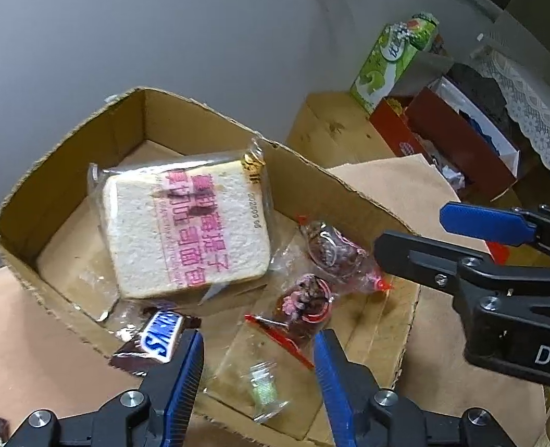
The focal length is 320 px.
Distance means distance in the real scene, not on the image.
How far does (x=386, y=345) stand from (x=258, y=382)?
8.8 centimetres

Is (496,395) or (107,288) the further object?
(496,395)

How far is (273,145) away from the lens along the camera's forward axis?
22.6 centimetres

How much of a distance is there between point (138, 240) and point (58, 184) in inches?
3.32

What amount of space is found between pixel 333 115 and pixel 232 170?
0.637 metres

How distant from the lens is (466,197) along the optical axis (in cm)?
72.1

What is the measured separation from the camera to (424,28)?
1.997ft

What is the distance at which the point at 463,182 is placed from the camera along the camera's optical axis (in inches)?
26.36

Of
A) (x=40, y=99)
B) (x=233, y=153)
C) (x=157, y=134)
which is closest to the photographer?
(x=233, y=153)

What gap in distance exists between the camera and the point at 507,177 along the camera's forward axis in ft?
1.962

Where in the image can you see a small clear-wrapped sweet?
[263,388]

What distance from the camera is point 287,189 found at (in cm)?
24.7

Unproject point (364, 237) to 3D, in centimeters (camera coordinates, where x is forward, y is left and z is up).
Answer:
(24.4, -7.0, -1.0)

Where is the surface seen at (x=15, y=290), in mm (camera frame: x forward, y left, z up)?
(178, 194, -45)

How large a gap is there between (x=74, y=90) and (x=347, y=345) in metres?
0.577

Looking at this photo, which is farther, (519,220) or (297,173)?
(297,173)

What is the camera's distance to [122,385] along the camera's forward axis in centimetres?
17.4

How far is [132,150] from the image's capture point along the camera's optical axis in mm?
260

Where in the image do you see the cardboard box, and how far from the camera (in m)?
[21, 201], 0.161 m
